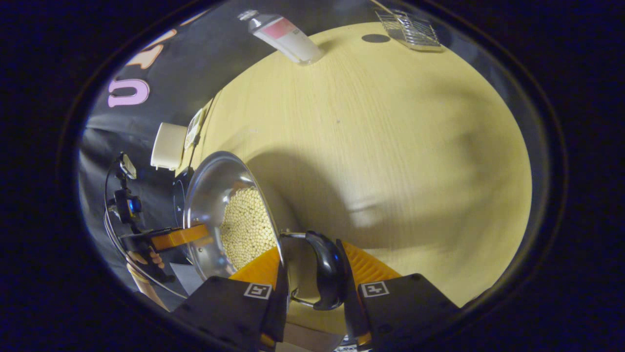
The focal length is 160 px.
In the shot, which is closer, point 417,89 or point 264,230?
point 417,89

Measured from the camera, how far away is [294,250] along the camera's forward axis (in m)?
0.122

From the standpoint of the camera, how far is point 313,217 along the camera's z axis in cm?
18.7

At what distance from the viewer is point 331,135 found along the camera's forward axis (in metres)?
0.185

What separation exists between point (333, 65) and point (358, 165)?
19.9 centimetres

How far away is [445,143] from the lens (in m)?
0.118

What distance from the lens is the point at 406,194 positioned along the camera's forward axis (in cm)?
13.8

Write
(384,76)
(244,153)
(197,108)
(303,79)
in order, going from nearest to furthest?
(384,76)
(303,79)
(244,153)
(197,108)

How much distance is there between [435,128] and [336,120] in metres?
0.121

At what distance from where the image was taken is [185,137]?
21.64 inches

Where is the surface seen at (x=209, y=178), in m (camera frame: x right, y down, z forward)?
(-0.175, -0.003, 0.225)

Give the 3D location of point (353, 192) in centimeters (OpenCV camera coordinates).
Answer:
(4.4, 1.6, 16.6)

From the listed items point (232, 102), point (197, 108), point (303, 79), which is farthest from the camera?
point (197, 108)

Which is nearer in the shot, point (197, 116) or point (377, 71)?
point (377, 71)

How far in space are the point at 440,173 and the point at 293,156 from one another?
0.183 meters

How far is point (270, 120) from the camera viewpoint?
24.4 centimetres

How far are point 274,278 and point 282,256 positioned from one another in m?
0.025

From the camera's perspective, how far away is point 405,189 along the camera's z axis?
13.9 cm

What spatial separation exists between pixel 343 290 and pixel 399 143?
16.0cm

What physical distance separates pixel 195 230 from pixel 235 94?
0.400 m

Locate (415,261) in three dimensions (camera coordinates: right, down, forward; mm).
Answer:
(111, 100, 122)

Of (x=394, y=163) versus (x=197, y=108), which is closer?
(x=394, y=163)

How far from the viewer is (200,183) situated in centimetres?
22.6
